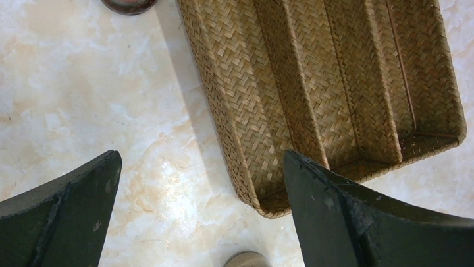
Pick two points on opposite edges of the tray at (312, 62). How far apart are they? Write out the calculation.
True size ≈ 26.1 cm
Edge pixels: (206, 95), (443, 22)
Size in pixels = √((443 − 206)² + (95 − 22)²) = 248 px
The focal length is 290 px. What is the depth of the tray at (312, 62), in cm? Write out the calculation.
Depth = focal length × true size / size in pixels = 290 × 26.1 / 248 = 30.5 cm
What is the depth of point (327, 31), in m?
0.337
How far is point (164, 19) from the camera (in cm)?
30.4
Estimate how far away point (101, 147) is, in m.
0.298
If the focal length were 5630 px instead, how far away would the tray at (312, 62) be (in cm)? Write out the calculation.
Depth = focal length × true size / size in pixels = 5630 × 26.1 / 248 = 592.5 cm
